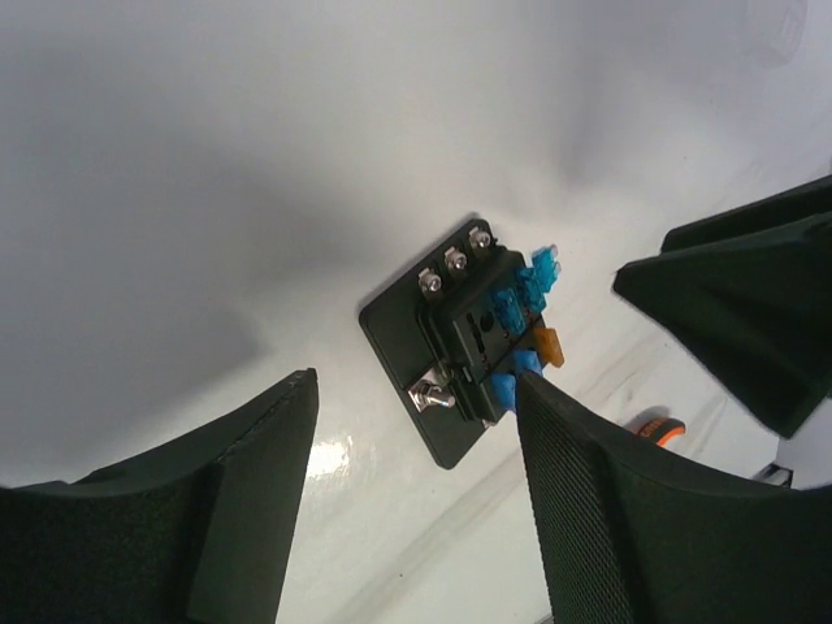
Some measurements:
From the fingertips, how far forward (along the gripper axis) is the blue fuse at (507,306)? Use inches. 1.7 in
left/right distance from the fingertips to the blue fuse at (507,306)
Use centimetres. 4.1 cm right
